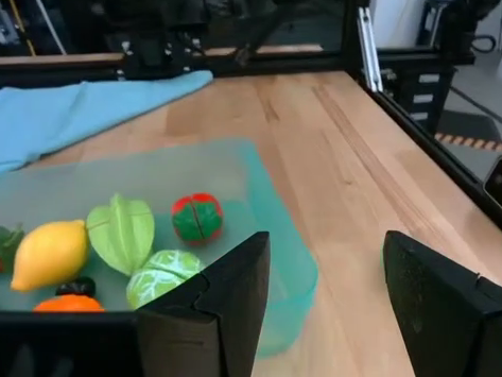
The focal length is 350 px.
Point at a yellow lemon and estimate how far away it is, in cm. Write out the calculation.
Pixel: (51, 258)
Edges: (40, 226), (54, 283)
Size in the image = √((54 − 40)² + (283 − 226)²) = 59 px
True size ≈ 4.5 cm
Depth = focal length × true size / size in the image = 350 × 4.5 / 59 = 26.7 cm
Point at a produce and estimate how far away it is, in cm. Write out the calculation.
Pixel: (119, 221)
Edges: (99, 255), (148, 206)
Size in the image = √((148 − 99)² + (255 − 206)²) = 69 px
True size ≈ 5.4 cm
Depth = focal length × true size / size in the image = 350 × 5.4 / 69 = 27.4 cm
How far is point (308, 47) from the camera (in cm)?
74.4
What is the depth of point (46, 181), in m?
0.280
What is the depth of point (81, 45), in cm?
84.5
